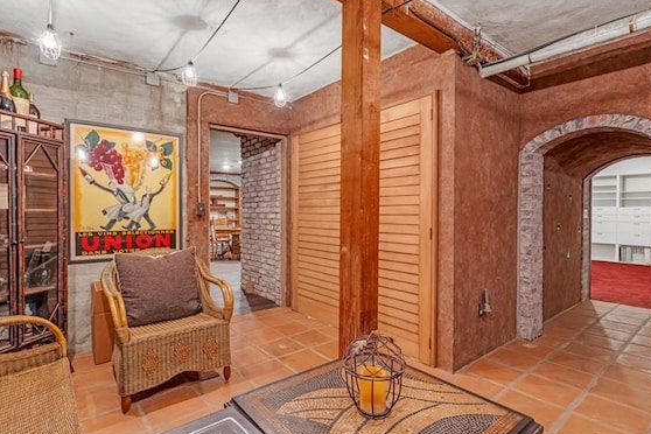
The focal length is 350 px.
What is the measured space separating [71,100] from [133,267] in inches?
63.8

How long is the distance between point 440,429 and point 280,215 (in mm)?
3541

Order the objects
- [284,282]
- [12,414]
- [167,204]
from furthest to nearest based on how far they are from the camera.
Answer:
[284,282], [167,204], [12,414]

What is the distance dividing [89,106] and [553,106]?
13.2 feet

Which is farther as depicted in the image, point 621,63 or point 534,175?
point 534,175

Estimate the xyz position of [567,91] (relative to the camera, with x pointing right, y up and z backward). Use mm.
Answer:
(2054, 1066, -3118)

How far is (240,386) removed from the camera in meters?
2.41

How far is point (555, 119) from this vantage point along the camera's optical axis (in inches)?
126

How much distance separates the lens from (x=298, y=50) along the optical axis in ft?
9.63

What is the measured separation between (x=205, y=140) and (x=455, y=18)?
2.47 m

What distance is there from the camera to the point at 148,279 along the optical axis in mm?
2364

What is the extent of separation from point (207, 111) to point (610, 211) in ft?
29.9

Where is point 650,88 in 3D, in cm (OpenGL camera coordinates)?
(237, 94, -270)

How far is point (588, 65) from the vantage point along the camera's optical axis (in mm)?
3004

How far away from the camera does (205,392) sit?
91.2 inches

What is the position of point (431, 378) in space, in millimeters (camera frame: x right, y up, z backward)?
(414, -638, -1408)

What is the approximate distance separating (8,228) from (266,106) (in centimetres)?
265

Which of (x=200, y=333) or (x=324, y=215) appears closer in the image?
(x=200, y=333)

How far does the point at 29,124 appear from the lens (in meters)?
2.42

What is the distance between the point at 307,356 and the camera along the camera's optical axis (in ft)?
9.66

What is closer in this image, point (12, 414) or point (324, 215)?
point (12, 414)

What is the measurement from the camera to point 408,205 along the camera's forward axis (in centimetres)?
296

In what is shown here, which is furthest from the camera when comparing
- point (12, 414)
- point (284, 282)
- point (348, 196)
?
point (284, 282)
